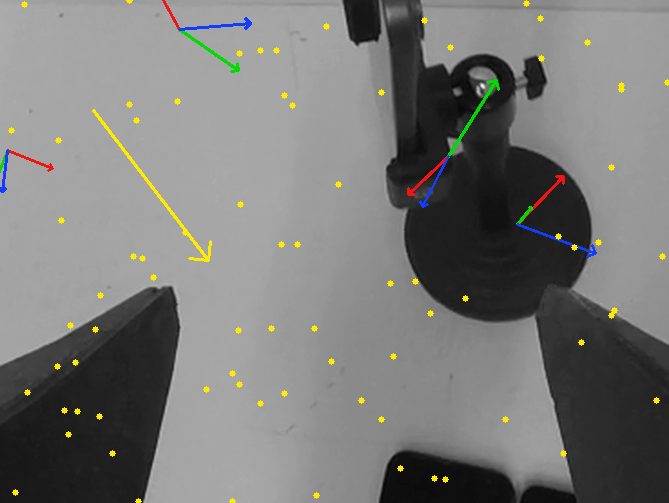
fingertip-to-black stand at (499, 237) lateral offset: 83 mm to the right
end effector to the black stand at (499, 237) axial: 177 mm
